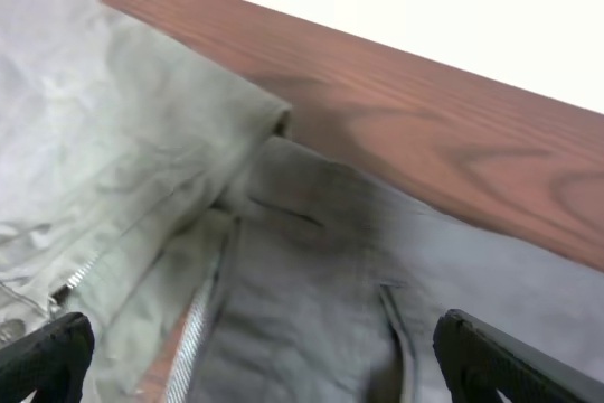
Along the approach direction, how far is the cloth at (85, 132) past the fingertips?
0.153 meters
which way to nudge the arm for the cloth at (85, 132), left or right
left
